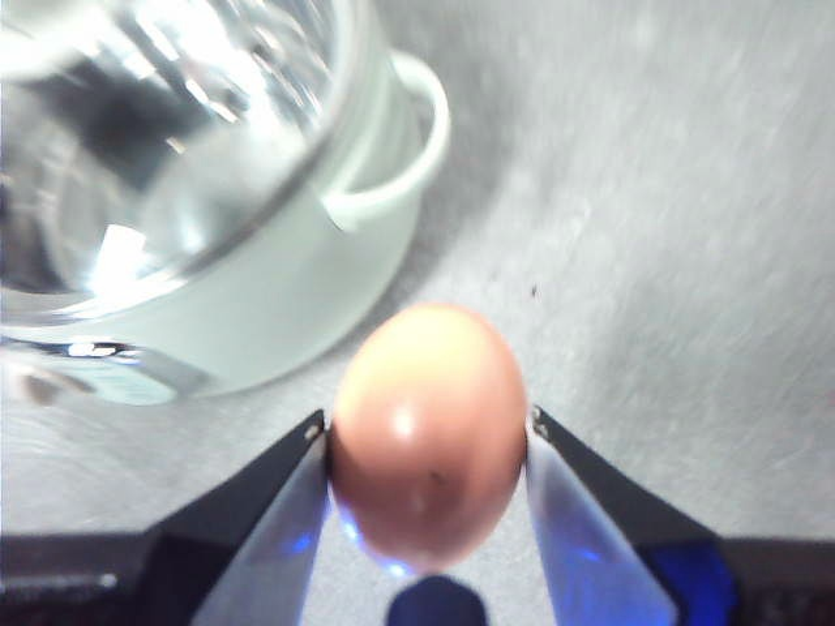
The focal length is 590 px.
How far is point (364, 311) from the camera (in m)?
0.314
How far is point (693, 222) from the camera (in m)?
0.332
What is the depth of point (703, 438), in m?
0.294
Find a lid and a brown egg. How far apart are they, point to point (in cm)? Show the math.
Lid: pixel (161, 123), depth: about 37.6 cm
Brown egg: pixel (427, 433), depth: about 11.0 cm
Offset across the image: about 22.1 cm
Depth offset = 37.6 - 11.0 = 26.6 cm
Distance = sqrt(offset across the image^2 + depth offset^2) = sqrt(22.1^2 + 26.6^2) = 34.6 cm
